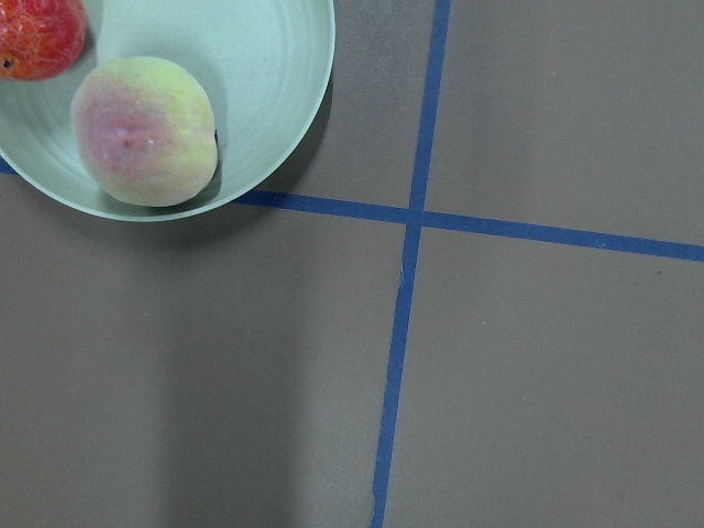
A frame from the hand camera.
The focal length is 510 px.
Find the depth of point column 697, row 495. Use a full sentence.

The range from the camera to point column 697, row 495 is 34.4 cm.

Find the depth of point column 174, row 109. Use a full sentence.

The range from the camera to point column 174, row 109 is 27.0 cm.

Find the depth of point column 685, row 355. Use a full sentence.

The range from the camera to point column 685, row 355 is 34.2 cm.

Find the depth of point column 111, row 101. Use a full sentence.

The range from the camera to point column 111, row 101 is 26.2 cm.

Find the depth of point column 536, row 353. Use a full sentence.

The range from the camera to point column 536, row 353 is 34.1 cm.

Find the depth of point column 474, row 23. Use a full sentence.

The range from the camera to point column 474, row 23 is 33.8 cm.

